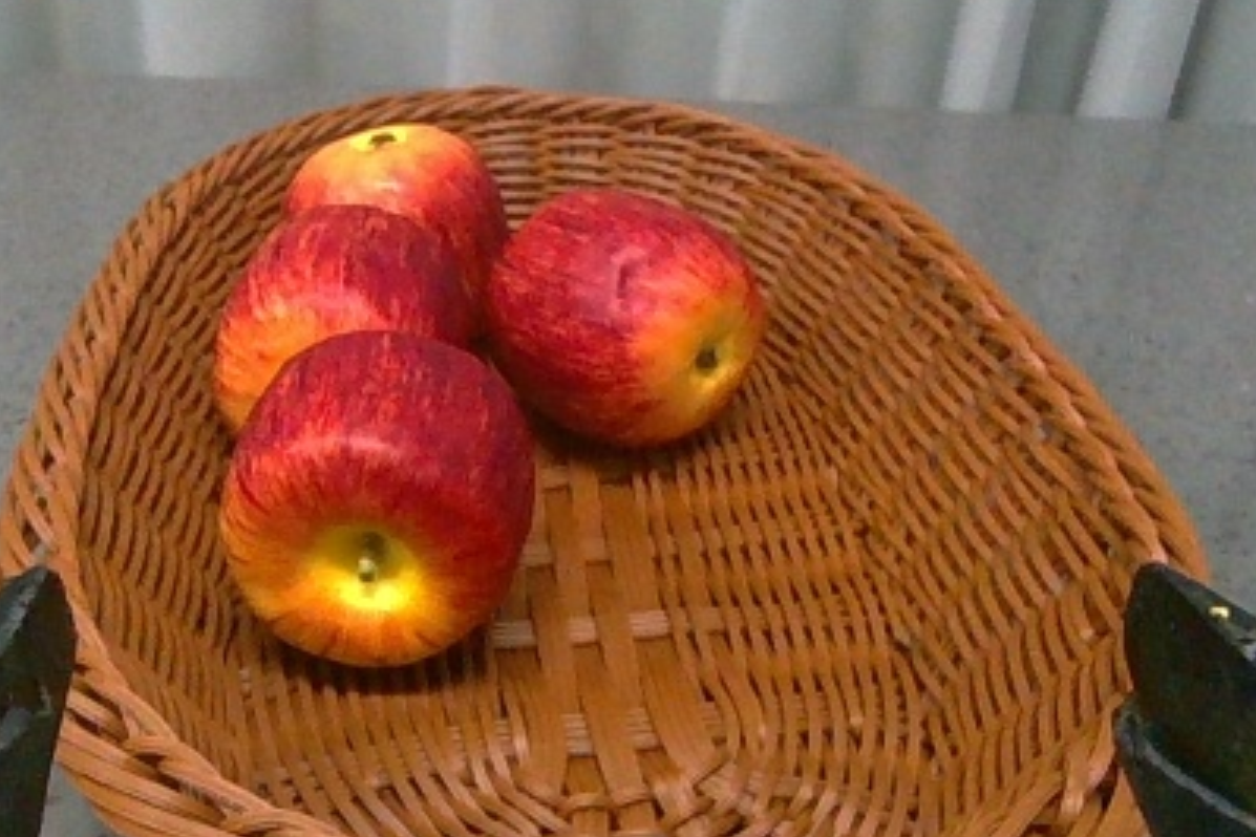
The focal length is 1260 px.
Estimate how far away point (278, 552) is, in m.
0.251
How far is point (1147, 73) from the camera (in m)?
0.648
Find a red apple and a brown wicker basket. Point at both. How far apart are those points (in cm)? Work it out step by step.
Red apple: pixel (344, 265), depth: about 31.1 cm
Brown wicker basket: pixel (763, 763), depth: about 26.0 cm
Gap across the image: about 14.0 cm
Depth gap = 31.1 - 26.0 = 5.1 cm
Distance = sqrt(gap across the image^2 + depth gap^2) = sqrt(14.0^2 + 5.1^2) = 14.9 cm
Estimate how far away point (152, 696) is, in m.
0.225
